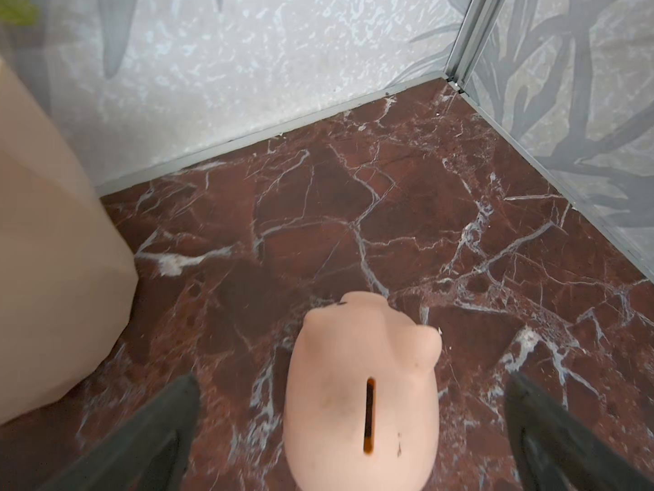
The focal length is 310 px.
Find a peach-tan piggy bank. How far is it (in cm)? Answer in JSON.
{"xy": [361, 399], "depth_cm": 16.1}
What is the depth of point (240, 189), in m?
0.336
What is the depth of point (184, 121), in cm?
34.3
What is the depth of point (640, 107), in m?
0.356
